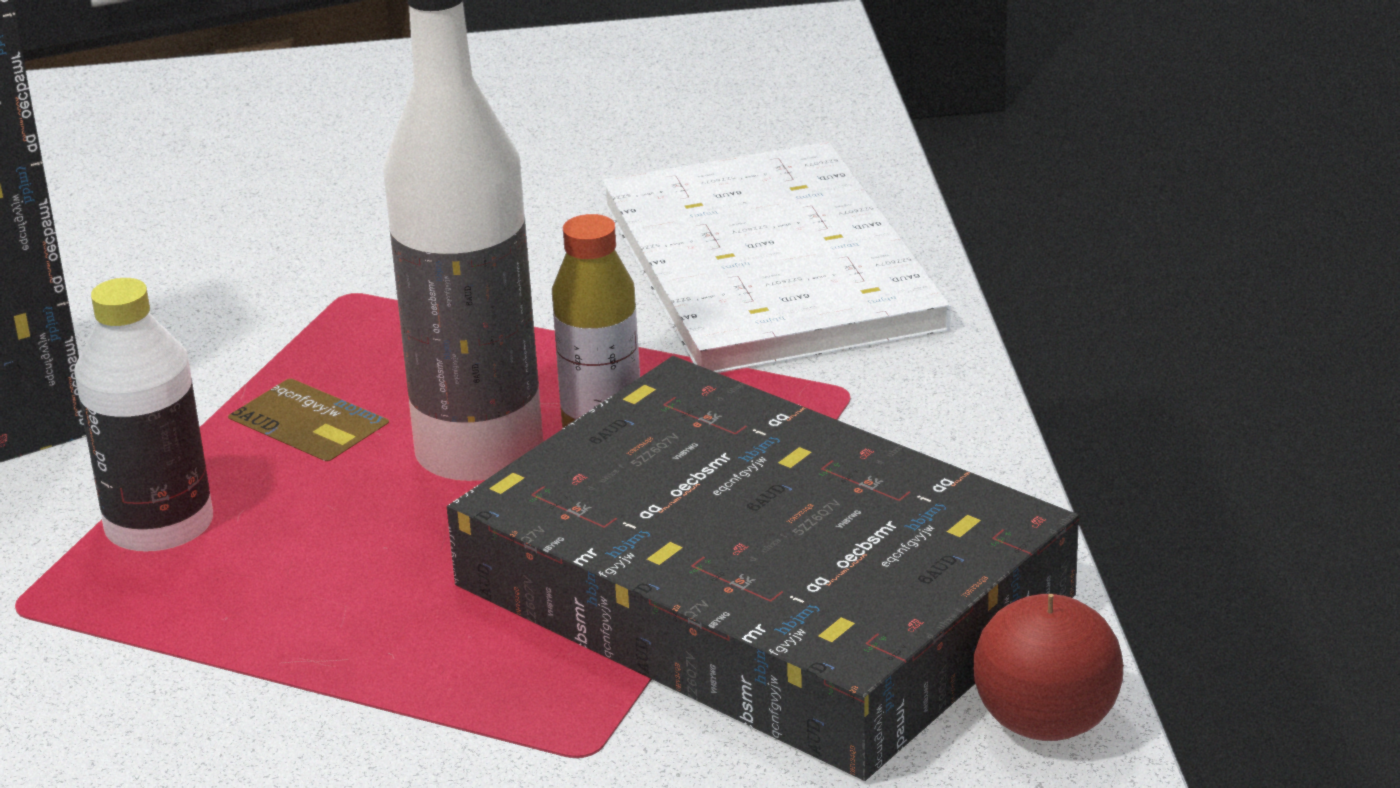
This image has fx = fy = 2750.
Q: Camera distance of the book @ [772, 258]? Reply in plain English.
A: Roughly 1.8 metres.
Q: Given pixel [500, 17] and pixel [750, 520], return the one closer to the camera. Reply in plain English.
A: Pixel [750, 520] is closer to the camera.
Q: If I'm looking through this camera, how far away is the box @ [762, 559]? Reply in plain English.
A: I'd say 1.4 metres.
Q: Estimate the camera's range to pixel [556, 323]. Reply in plain English.
A: Pixel [556, 323] sits about 1.6 metres away.
Q: Estimate the distance from the camera to the bottle @ [141, 424]. Reply in plain English.
A: The depth is 1.5 metres.
